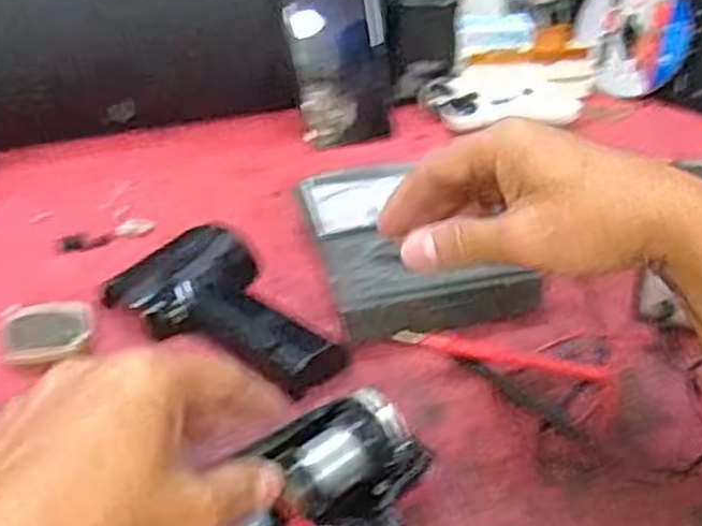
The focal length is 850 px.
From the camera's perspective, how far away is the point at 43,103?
0.654 meters

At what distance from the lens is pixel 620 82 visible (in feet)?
2.479

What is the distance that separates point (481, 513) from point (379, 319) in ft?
0.480

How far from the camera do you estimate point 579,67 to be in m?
0.724

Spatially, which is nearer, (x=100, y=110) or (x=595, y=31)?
(x=100, y=110)

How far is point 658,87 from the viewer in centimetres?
74.0

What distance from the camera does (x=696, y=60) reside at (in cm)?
71.8

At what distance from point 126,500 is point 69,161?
1.447 feet

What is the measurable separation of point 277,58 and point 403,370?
0.329 metres

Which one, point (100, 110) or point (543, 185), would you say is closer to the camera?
point (543, 185)

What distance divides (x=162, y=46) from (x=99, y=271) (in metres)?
0.203

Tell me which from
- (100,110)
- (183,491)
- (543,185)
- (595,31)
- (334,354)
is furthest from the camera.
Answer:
(595,31)

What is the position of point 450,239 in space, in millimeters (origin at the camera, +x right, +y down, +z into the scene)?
(44, -10, 364)

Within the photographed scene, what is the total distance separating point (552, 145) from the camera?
0.339m

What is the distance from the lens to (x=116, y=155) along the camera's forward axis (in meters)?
0.666

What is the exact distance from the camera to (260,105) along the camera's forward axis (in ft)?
2.312

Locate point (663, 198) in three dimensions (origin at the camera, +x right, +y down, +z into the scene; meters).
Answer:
(0.122, -0.026, 0.317)

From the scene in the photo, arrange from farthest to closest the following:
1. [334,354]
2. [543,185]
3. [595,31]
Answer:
1. [595,31]
2. [334,354]
3. [543,185]

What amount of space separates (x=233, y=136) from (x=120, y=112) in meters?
0.081

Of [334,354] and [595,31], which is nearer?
[334,354]

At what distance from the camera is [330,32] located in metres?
0.687

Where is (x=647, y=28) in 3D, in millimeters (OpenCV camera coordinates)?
(269, -214, 733)

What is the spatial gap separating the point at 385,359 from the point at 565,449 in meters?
0.114
